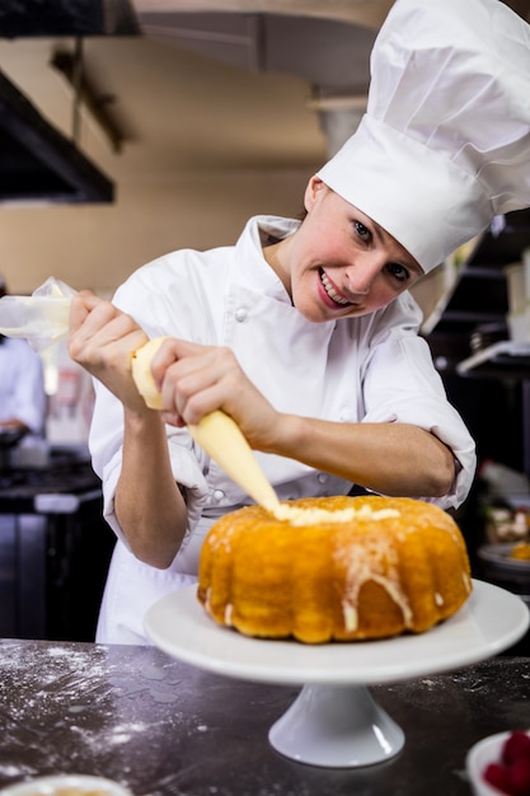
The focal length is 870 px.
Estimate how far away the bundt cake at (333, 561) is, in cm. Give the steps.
Edges: (198, 570), (471, 570)
Physical span ~ 26.3 cm
Apparent span = 471 - 198 = 273 px
Depth = focal length * physical span / apparent span = 870 * 26.3 / 273 = 83.8 cm
